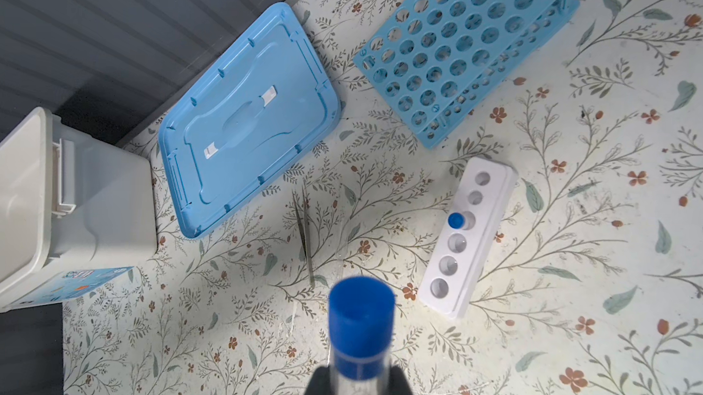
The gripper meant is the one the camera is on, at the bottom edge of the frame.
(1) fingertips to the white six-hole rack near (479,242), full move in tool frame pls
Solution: 0.114 meters to the right / 0.081 meters down / 0.188 meters forward
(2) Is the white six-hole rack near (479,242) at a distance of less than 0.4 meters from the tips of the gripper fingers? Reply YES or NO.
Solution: YES
